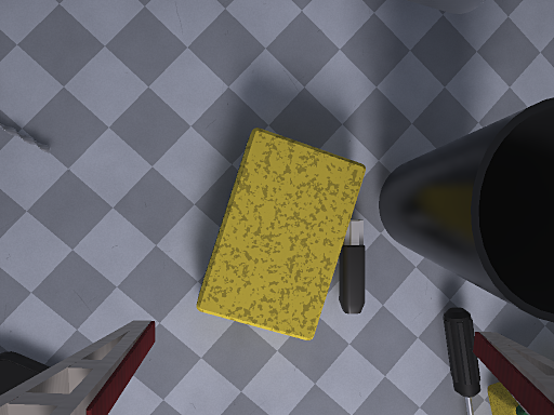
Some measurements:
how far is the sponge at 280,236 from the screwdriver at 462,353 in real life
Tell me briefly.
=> I'd say 13.5 centimetres.
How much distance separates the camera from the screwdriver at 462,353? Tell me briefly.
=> The camera is 24.1 centimetres from the screwdriver at 462,353.
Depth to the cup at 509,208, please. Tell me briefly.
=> It's 21.7 centimetres away.
